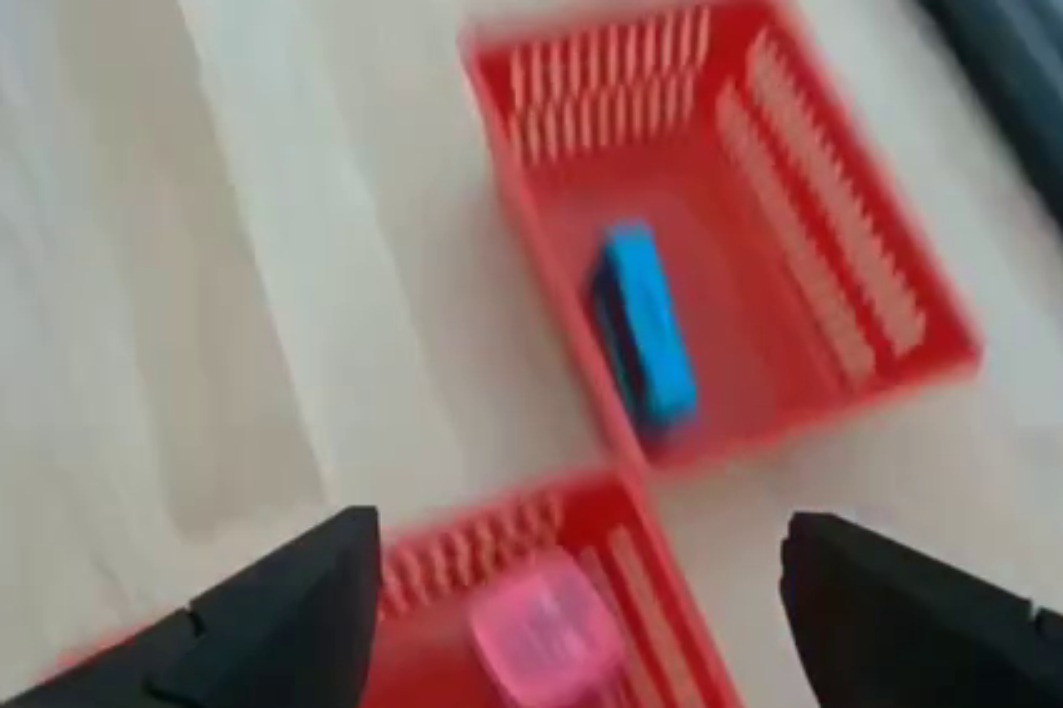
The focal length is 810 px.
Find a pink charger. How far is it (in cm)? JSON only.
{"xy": [549, 636], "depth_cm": 20.5}
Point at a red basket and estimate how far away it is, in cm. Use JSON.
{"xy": [664, 116], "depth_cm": 30.1}
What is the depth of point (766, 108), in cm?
28.3
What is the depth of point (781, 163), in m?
0.283
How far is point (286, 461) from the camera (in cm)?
25.9
